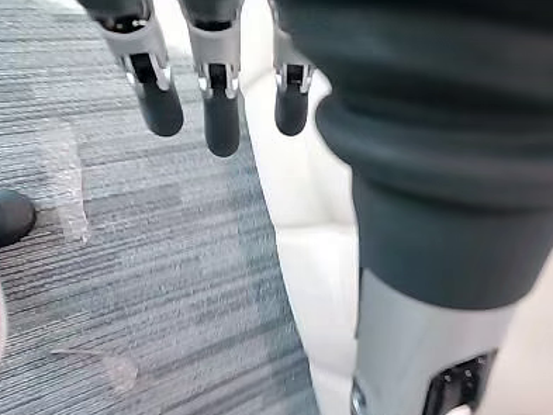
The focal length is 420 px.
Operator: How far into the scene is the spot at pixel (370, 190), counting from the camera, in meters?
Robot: Maybe 0.066 m.
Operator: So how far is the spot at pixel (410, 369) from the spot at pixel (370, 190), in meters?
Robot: The distance is about 0.033 m.
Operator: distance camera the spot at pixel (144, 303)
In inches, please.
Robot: I'd say 22.5 in.
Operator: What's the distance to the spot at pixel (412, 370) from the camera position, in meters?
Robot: The spot at pixel (412, 370) sits about 0.073 m away.
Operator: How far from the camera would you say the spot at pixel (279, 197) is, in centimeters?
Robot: Around 56.7 cm.
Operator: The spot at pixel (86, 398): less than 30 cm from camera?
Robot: Nope.
